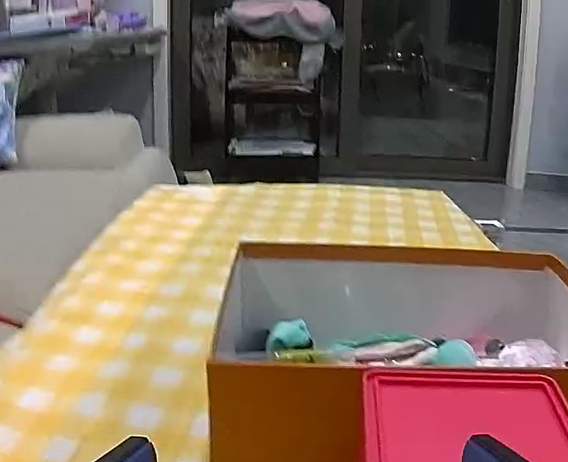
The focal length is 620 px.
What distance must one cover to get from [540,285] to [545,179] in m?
2.528

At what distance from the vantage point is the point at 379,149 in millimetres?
2942

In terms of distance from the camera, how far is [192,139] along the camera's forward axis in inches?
113.29

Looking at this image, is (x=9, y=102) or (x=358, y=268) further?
(x=9, y=102)

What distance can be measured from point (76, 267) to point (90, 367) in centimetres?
26.7

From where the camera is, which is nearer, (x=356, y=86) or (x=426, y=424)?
(x=426, y=424)

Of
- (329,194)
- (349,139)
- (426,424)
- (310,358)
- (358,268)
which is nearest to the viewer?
(426,424)

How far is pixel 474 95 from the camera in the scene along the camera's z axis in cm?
285.7

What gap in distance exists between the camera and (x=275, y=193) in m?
1.102

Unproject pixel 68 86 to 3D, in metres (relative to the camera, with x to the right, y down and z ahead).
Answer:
(-0.964, -0.666, 2.605)

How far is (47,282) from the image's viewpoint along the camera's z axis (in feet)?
2.447

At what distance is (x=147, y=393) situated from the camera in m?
0.497

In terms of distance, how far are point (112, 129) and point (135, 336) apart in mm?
979

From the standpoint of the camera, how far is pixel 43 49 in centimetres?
153.8

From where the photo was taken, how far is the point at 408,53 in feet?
9.164

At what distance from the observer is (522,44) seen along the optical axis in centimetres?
264.2

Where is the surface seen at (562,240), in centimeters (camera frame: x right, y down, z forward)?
(102.7, 1.9, 211.5)

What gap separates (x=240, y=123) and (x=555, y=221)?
146.0 cm

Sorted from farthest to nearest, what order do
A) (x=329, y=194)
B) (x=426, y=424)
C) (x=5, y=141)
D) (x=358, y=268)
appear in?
(x=5, y=141), (x=329, y=194), (x=358, y=268), (x=426, y=424)

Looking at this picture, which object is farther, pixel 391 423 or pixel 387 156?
pixel 387 156

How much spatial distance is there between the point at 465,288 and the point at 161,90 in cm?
235.8

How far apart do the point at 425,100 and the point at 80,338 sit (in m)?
2.554

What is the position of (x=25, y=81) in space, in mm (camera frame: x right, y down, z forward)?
(-768, -457, 1687)
